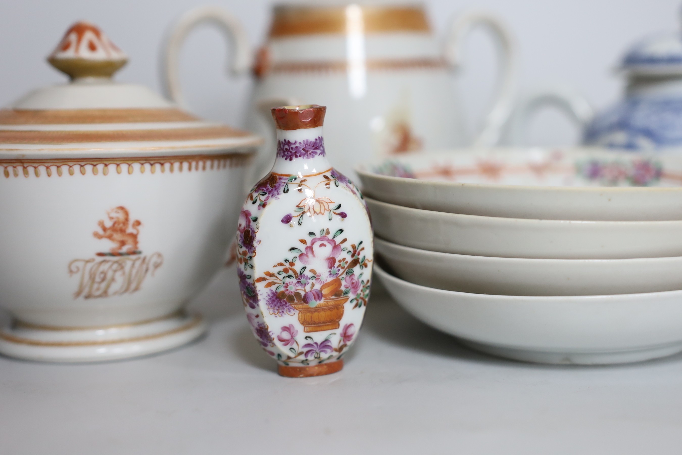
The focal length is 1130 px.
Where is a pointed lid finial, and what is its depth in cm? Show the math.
Location: (87, 52)
Edges: (54, 48), (127, 58)
Apparent span = √((127 - 54)² + (58 - 48)²) = 74 px
Actual span ≈ 2.3 cm
Depth = focal length × actual span / apparent span = 1130 × 2.3 / 74 = 35.1 cm
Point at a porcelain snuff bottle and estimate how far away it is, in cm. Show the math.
Location: (303, 252)
Edges: (299, 107), (308, 375)
Apparent span = √((308 - 299)² + (375 - 107)²) = 268 px
Actual span ≈ 7.7 cm
Depth = focal length × actual span / apparent span = 1130 × 7.7 / 268 = 32.5 cm
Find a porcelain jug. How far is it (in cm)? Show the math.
Location: (358, 75)
Edges: (164, 51), (511, 95)
Apparent span = √((511 - 164)² + (95 - 51)²) = 350 px
Actual span ≈ 13.0 cm
Depth = focal length × actual span / apparent span = 1130 × 13.0 / 350 = 42.0 cm
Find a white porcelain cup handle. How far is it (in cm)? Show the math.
Location: (505, 68)
Edges: (473, 11), (496, 142)
Apparent span = √((496 - 473)² + (142 - 11)²) = 133 px
Actual span ≈ 5.4 cm
Depth = focal length × actual span / apparent span = 1130 × 5.4 / 133 = 45.9 cm
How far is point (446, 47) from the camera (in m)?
0.447
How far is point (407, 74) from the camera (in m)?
0.417
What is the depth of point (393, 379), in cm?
33.5
